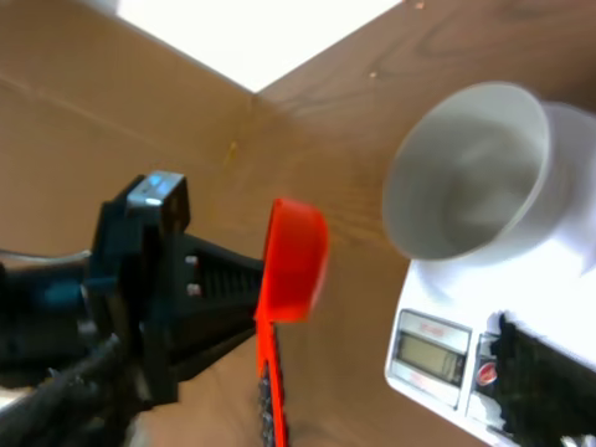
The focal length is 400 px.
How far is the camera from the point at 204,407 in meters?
0.637

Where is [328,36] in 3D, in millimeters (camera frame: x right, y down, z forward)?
(52, -322, 691)

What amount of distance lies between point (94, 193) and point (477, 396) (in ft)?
2.769

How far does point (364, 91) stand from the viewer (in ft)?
1.789

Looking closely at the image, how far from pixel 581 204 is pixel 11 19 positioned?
0.994 m

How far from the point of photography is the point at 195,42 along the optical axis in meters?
0.874

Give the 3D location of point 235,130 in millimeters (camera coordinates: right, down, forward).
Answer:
(-155, -229, 997)

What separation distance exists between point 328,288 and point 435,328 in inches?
7.05

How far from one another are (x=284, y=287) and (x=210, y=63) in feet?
2.895

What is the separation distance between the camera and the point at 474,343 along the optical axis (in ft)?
0.870

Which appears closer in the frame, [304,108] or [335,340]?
[335,340]

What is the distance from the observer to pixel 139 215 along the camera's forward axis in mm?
199

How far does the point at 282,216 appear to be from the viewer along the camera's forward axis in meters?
0.188

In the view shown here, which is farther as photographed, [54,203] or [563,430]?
[54,203]

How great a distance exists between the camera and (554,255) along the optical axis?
22.4 cm

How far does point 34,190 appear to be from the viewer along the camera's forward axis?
2.686 feet

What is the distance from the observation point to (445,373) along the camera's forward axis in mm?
280

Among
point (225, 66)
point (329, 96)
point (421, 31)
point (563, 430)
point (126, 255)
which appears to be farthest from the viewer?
point (225, 66)

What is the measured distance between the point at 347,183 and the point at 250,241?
25.9 cm

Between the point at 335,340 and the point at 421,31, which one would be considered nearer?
the point at 335,340

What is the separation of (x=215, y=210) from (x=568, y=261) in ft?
2.620

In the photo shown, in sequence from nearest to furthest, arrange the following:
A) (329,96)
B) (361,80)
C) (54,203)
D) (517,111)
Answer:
(517,111) → (361,80) → (329,96) → (54,203)

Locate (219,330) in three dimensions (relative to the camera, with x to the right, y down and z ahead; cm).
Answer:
(-3.8, 5.2, 19.5)
